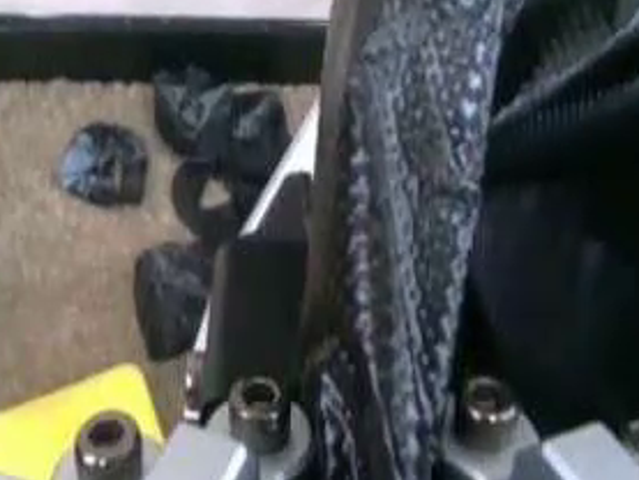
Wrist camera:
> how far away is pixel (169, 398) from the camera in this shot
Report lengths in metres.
That's 0.484 m.
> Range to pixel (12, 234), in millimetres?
501 mm from the camera.
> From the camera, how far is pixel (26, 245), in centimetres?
It's about 50.1 cm away.
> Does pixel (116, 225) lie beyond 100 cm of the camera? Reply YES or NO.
NO
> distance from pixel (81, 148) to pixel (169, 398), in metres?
roughly 0.158 m
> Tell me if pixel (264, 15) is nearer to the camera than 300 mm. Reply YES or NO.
NO
